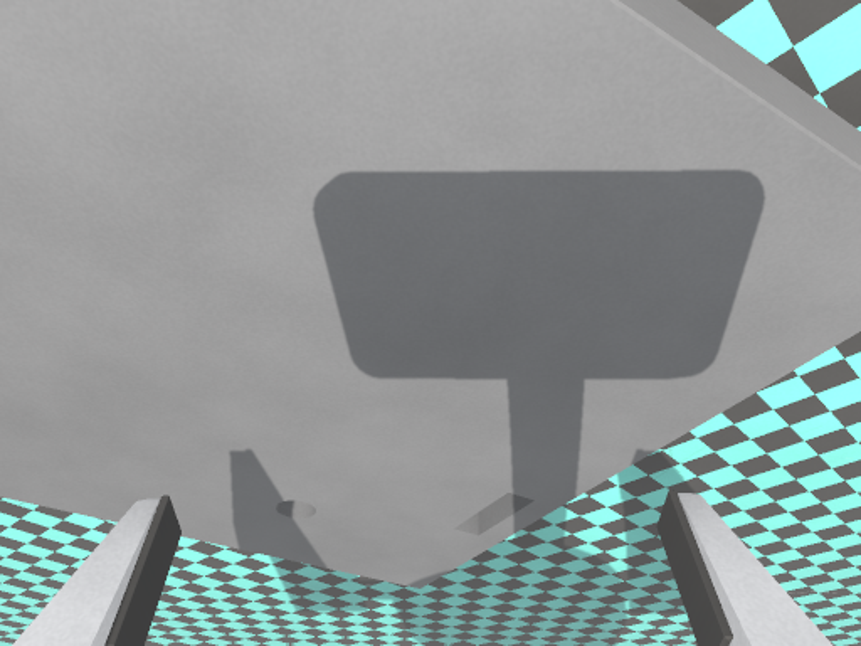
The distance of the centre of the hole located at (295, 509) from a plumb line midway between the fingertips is 7.7 centimeters.
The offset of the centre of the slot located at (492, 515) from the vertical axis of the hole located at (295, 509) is 5.9 centimeters.
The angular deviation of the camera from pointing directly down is 50 degrees.
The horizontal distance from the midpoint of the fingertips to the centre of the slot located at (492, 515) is 7.1 centimeters.
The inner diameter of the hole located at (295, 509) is 1.2 centimeters.
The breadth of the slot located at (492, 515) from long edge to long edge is 0.9 centimeters.
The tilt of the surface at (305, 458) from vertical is 90 degrees.
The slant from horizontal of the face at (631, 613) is 0 degrees.
